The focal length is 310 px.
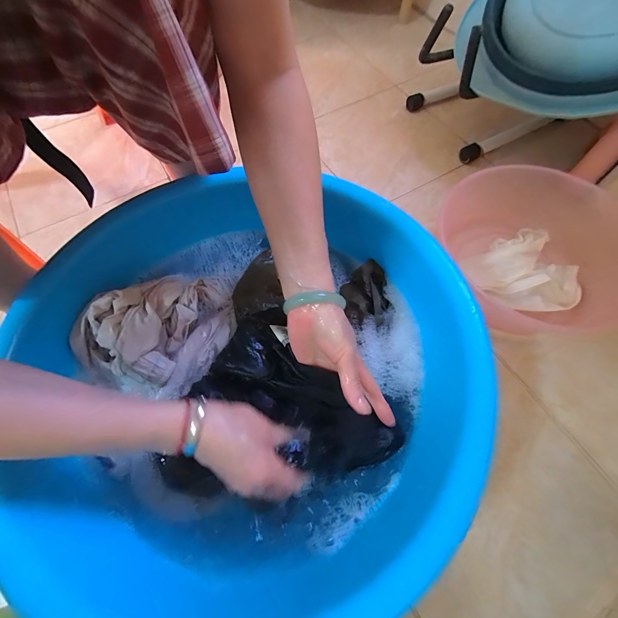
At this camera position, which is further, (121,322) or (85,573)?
(121,322)

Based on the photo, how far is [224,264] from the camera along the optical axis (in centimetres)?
46.5

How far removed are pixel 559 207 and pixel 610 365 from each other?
0.273 m

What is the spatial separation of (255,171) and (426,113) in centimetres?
63.1

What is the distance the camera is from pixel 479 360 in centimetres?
30.7

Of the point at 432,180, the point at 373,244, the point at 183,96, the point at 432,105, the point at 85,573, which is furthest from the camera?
the point at 432,105

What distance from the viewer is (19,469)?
29.1 cm

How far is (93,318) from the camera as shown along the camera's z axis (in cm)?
37.2

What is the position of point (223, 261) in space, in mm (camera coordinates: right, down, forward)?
(-127, -70, 467)

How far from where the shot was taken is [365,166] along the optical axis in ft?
2.265

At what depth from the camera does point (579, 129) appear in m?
0.691

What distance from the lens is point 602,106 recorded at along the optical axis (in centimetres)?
44.6

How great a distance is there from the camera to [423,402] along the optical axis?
0.374m

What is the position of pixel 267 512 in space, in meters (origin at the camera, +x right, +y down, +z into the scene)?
(-0.047, 0.229, 0.353)

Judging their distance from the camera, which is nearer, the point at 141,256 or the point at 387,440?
the point at 387,440

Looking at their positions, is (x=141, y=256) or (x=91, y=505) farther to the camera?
(x=141, y=256)

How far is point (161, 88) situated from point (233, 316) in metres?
0.260

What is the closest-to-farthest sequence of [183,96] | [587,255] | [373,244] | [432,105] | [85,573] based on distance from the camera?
[183,96], [85,573], [373,244], [587,255], [432,105]

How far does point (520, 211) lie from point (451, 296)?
1.175 ft

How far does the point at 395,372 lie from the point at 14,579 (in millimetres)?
387

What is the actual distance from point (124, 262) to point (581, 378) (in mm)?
692

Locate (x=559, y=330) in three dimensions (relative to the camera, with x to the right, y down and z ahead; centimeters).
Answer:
(39.6, 3.4, 49.5)

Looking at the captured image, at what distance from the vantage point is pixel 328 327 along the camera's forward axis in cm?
32.1
